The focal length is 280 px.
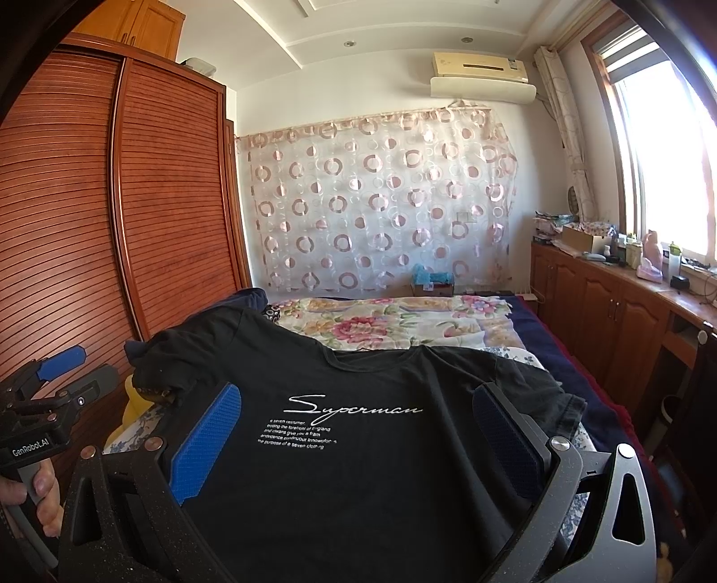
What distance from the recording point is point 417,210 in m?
2.090

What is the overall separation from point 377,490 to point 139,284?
108.7 cm

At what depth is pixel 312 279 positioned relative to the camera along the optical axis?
97.03 inches

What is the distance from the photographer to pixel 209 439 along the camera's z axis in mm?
82

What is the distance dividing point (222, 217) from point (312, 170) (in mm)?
1068

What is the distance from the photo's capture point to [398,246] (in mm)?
2214

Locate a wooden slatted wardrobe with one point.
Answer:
[112, 202]

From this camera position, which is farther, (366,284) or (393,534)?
(366,284)

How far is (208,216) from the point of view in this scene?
4.118ft

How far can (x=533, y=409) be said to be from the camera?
0.308 m

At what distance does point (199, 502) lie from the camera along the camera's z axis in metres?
0.217

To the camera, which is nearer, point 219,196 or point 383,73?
point 219,196

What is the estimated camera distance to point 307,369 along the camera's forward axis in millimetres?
492

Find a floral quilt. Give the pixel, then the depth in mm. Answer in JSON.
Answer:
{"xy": [381, 323], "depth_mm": 1341}

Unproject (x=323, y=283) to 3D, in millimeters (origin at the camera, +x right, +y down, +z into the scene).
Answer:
(-277, -223, 2450)

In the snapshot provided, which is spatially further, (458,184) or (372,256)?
(372,256)

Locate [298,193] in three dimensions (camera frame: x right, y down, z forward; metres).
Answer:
(-0.484, -0.981, 2.228)

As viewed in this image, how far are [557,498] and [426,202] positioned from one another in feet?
7.376

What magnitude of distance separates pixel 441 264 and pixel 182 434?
2.269 metres
